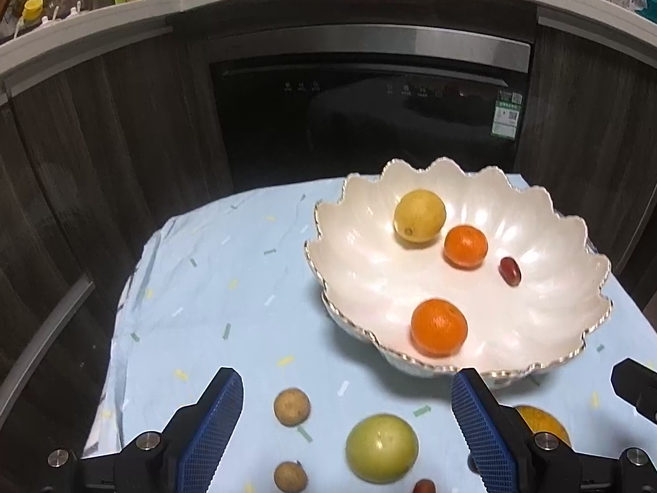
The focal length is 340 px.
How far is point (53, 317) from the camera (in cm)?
38.0
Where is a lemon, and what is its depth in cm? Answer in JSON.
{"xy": [420, 214], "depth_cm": 33.2}
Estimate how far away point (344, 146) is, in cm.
60.7
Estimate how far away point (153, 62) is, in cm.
44.6
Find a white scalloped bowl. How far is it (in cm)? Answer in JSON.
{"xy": [535, 325], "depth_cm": 28.0}
